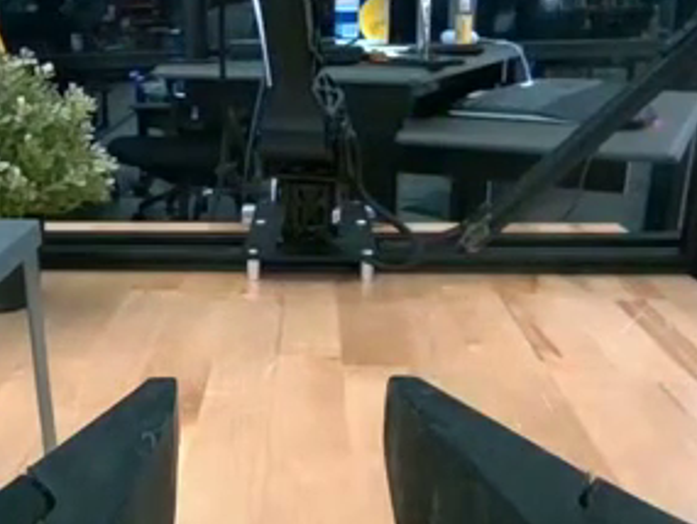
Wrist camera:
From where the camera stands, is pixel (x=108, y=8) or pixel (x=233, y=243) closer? pixel (x=233, y=243)
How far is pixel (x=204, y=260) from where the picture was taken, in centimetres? 78.6
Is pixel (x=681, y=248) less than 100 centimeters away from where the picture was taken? Yep.
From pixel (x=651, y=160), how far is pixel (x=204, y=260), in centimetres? 45.7
